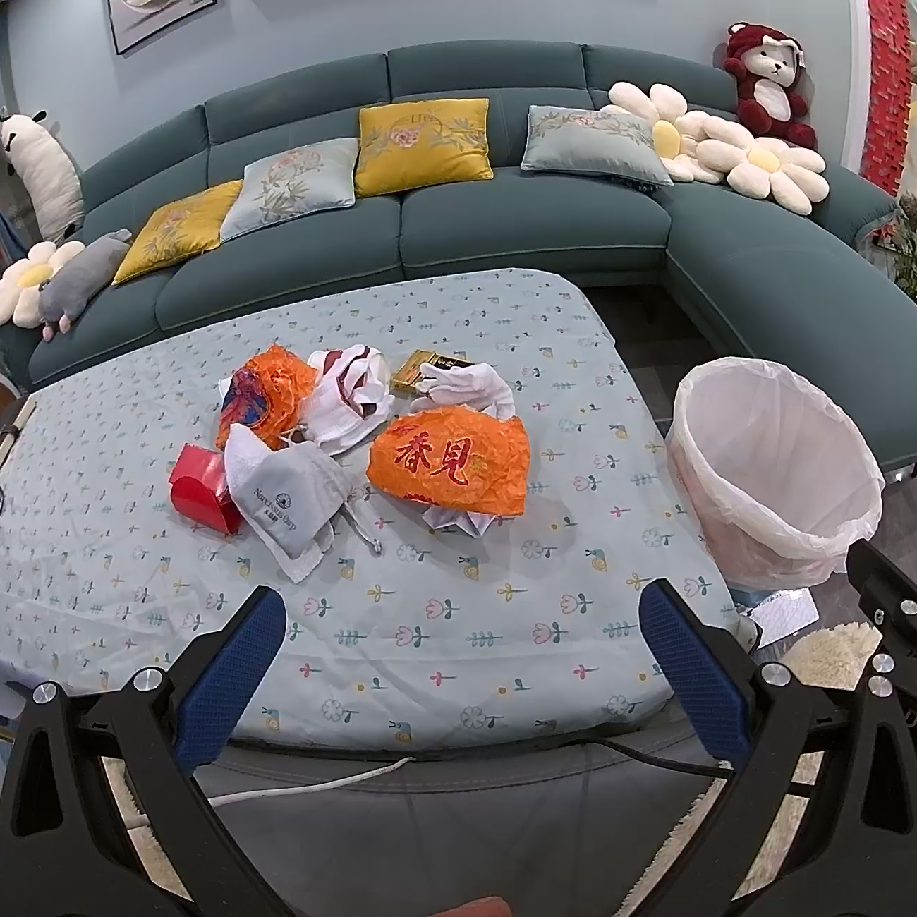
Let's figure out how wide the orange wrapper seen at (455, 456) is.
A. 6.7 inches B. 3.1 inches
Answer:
B
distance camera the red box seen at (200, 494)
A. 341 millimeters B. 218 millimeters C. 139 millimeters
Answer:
A
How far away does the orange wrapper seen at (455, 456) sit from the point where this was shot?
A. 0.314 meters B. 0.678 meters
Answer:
A
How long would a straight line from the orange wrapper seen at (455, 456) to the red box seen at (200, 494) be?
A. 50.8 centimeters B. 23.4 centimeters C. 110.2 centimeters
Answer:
B
